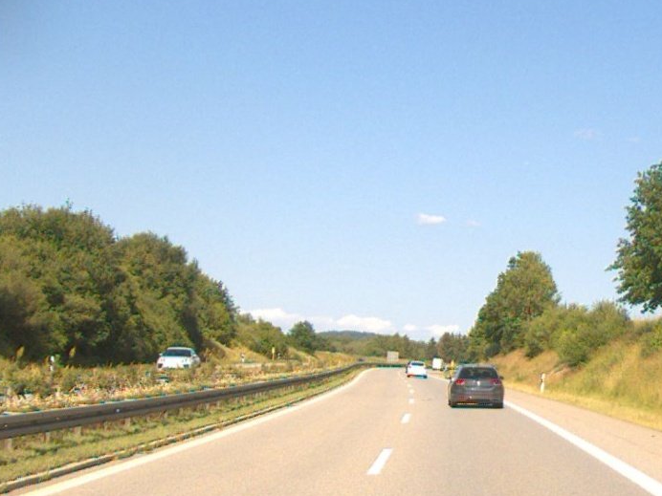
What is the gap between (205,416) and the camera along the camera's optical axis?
36006 millimetres

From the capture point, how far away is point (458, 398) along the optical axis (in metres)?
49.6

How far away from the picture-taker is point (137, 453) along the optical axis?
25338 mm

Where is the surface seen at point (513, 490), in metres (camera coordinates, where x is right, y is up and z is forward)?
(2.14, -2.73, 18.00)

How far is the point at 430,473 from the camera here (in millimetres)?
20660

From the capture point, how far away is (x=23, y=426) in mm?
21035

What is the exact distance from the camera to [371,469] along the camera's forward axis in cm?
2139

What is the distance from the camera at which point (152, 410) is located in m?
29.9

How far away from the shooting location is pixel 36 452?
21.9 meters

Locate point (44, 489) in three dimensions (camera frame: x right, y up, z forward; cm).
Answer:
(-328, -267, 1816)

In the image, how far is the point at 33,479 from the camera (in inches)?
762
